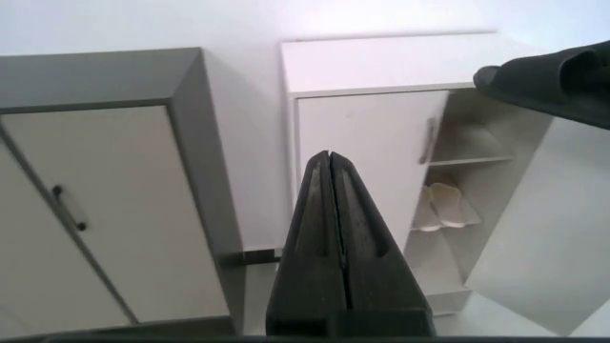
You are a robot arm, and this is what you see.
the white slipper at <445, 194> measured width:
6.6cm
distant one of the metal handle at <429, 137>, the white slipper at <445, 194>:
The white slipper
